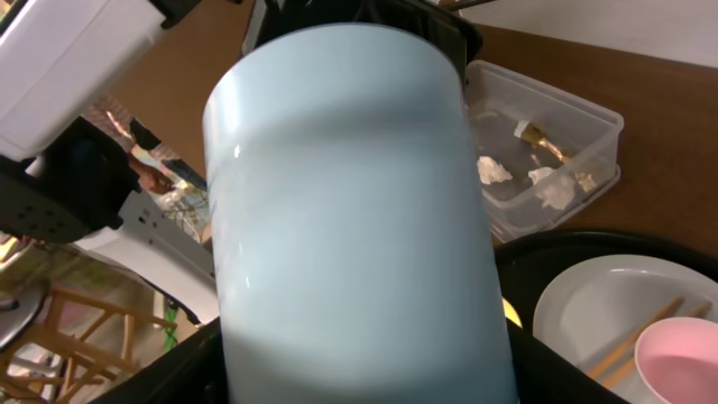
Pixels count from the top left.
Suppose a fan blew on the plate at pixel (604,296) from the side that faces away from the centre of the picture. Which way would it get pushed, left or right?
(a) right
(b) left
(b) left
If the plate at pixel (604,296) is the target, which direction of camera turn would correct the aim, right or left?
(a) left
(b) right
(b) right
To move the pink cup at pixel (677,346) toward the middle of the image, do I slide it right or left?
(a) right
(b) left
(b) left
